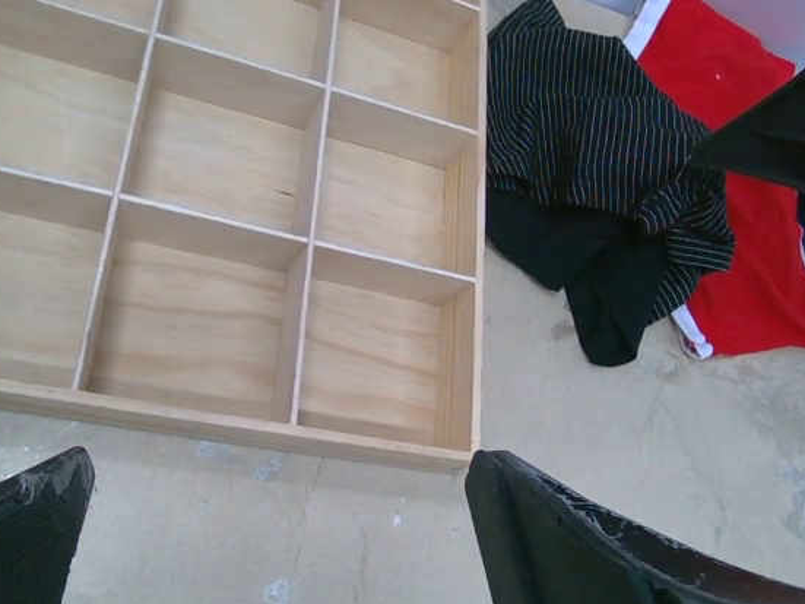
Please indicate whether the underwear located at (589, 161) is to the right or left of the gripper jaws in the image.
right
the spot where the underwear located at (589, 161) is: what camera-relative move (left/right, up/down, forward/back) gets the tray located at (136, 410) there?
right 276 mm; up 162 mm; forward 131 mm
